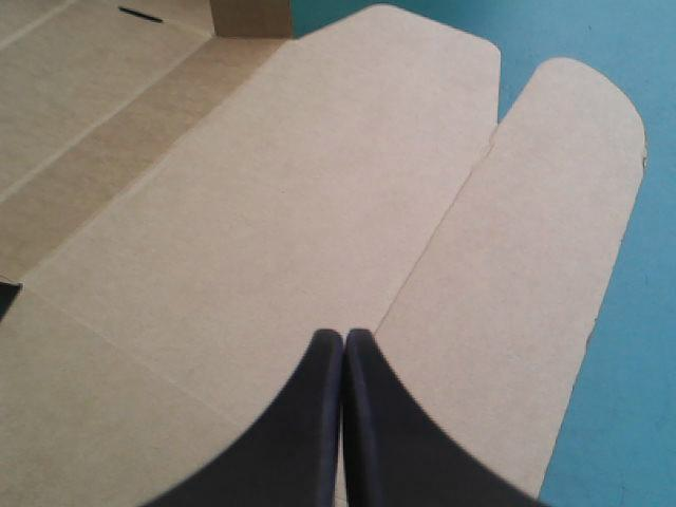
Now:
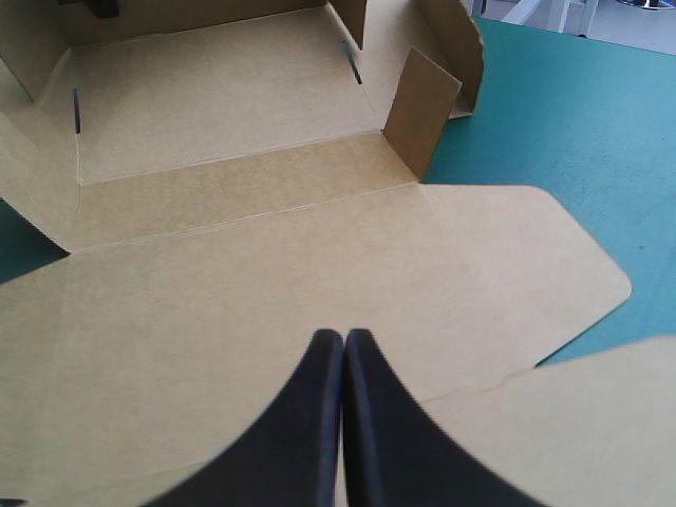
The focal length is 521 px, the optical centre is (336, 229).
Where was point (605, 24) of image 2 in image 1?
out of view
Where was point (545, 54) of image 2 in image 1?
out of view
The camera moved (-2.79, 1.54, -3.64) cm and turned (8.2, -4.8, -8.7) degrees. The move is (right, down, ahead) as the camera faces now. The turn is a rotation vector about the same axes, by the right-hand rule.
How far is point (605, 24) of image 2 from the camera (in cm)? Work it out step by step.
Match in image 1: out of view, so can't triangulate
Depth: about 210.1 cm
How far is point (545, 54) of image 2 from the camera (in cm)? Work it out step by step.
Match in image 1: out of view, so can't triangulate
Depth: about 63.9 cm
